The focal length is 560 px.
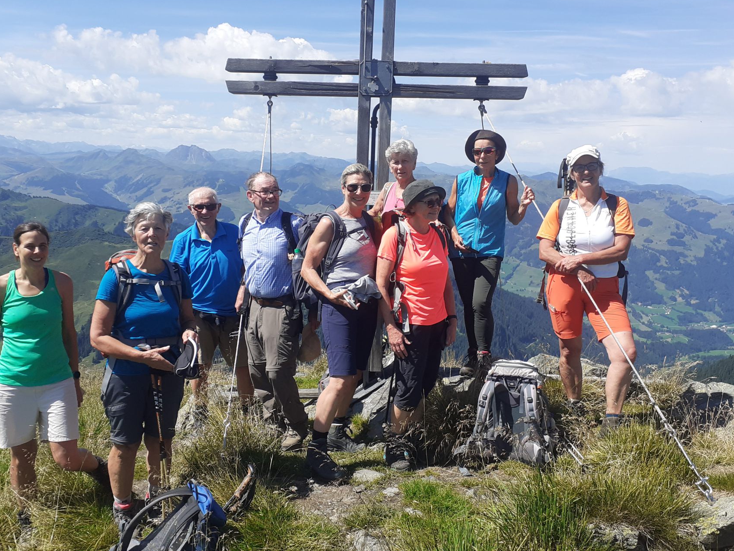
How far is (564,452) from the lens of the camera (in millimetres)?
5466

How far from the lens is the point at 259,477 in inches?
203

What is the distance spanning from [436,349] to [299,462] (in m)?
1.78

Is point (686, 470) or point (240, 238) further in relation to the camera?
point (240, 238)

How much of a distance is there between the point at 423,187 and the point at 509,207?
1768mm

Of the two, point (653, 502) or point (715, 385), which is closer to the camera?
point (653, 502)

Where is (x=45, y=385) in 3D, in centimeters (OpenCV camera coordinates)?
(-263, 90, 460)

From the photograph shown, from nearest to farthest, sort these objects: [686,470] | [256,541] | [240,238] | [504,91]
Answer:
[256,541]
[686,470]
[240,238]
[504,91]

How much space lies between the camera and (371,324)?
17.6ft

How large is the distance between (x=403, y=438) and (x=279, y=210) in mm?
2650

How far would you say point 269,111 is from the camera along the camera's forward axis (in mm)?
8022

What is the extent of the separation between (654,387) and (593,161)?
341 centimetres

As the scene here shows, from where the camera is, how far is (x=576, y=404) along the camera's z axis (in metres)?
6.40

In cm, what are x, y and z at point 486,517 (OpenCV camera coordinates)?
(88, 178, 421)

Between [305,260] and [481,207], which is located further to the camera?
[481,207]

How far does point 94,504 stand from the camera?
480cm

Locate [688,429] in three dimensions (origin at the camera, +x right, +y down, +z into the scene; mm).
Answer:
(3517, 1683, 6296)

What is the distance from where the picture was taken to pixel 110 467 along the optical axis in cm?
450

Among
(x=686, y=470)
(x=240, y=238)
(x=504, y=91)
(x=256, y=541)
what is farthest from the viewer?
(x=504, y=91)

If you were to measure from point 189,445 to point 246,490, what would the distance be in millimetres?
1335

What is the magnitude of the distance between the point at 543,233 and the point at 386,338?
2669 millimetres

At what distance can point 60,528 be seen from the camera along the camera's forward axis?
14.3 ft

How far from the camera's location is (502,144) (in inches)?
260
